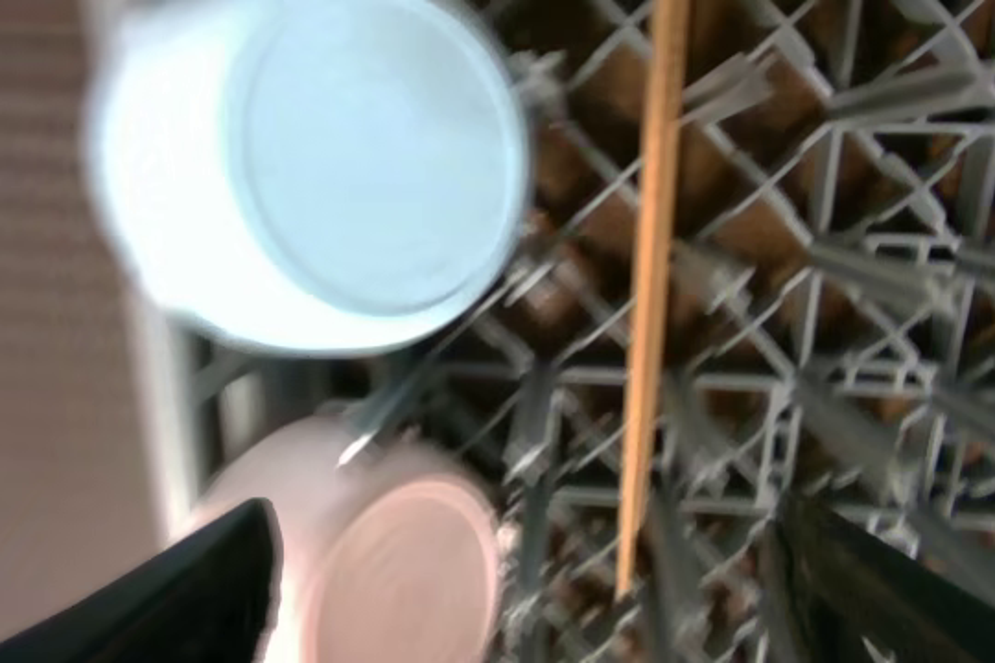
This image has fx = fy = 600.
**Question:** How big is the sideways gap from the hand to the white bowl seen at (308, 157), and which way? I need it in inches.
**Answer:** 1.9 in to the left

**Question:** Determine the axial distance between the fingertips and the white bowl seen at (308, 157). I need it in inches.
**Answer:** 2.8 in

**Question:** How far is the white bowl seen at (308, 157) displaced vertically from the end effector's aim, in the end effector frame? I need it in inches.
**Answer:** 1.9 in up

